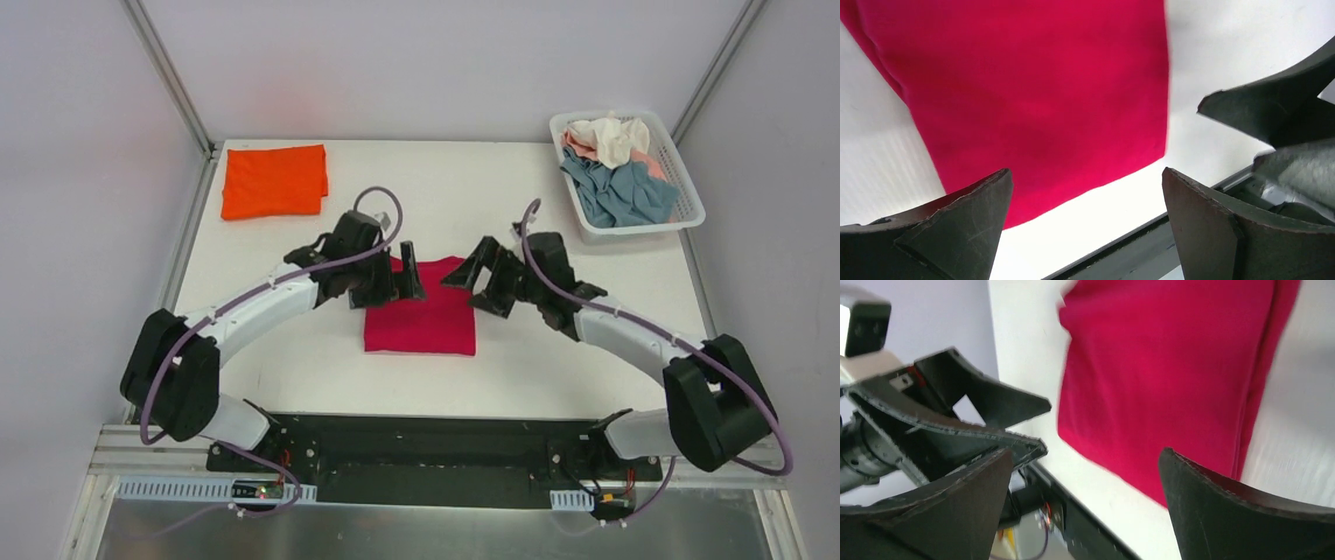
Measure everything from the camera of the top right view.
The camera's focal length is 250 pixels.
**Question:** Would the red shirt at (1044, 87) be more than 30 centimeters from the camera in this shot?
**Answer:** No

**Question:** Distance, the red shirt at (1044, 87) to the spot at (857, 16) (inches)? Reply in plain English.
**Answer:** The red shirt at (1044, 87) and the spot at (857, 16) are 4.7 inches apart.

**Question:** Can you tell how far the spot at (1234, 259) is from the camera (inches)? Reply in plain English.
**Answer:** From the lens, the spot at (1234, 259) is about 2.9 inches away.

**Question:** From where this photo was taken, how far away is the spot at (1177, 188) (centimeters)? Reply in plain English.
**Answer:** Measured from the camera, the spot at (1177, 188) is 12.3 centimeters away.

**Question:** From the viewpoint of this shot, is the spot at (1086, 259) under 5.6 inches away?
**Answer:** No

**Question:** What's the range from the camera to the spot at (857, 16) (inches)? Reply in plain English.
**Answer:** Along the camera's viewing axis, the spot at (857, 16) is 5.7 inches out.

